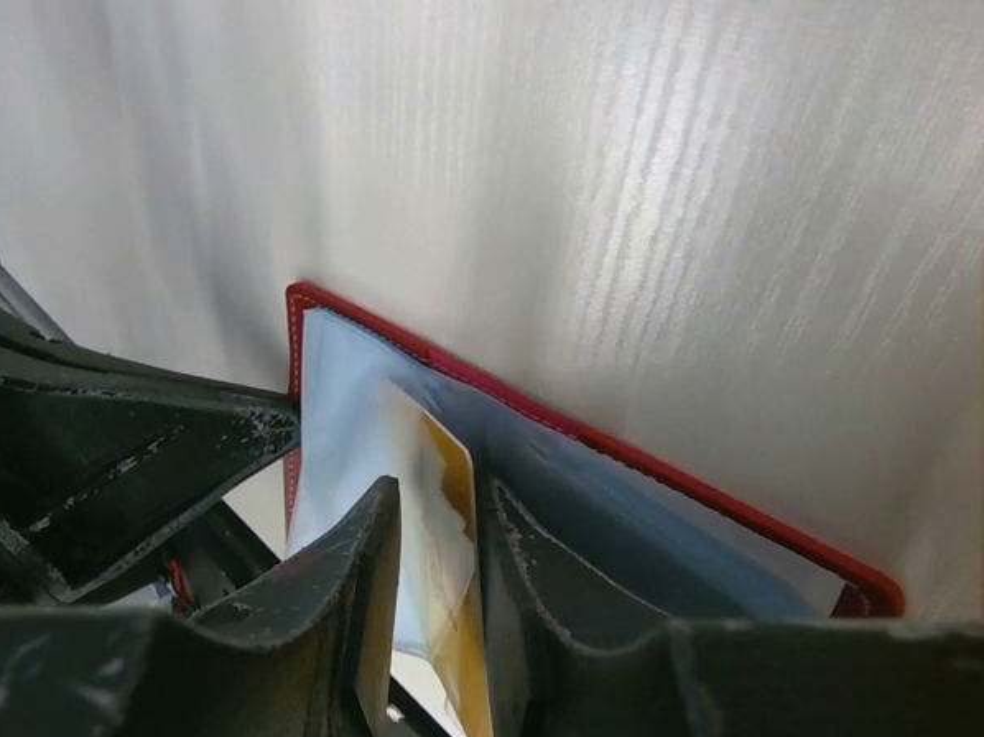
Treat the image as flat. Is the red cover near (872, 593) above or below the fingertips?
below

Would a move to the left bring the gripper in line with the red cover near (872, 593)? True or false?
false

